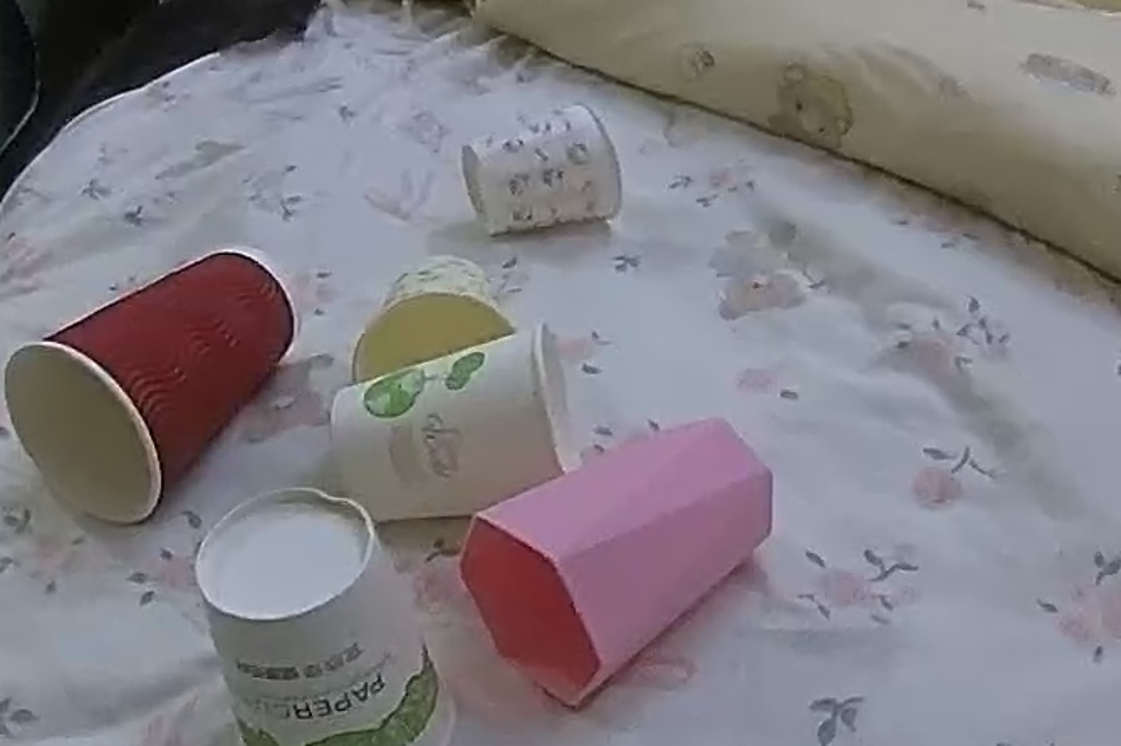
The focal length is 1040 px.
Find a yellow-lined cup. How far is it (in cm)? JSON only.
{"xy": [442, 309], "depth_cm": 39.5}
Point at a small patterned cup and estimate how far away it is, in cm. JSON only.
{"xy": [542, 170], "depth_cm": 52.8}
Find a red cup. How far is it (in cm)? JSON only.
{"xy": [153, 384], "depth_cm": 39.3}
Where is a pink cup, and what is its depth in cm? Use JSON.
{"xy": [623, 552], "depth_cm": 30.4}
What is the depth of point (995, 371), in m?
0.398
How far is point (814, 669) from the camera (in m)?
0.320
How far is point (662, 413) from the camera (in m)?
0.428
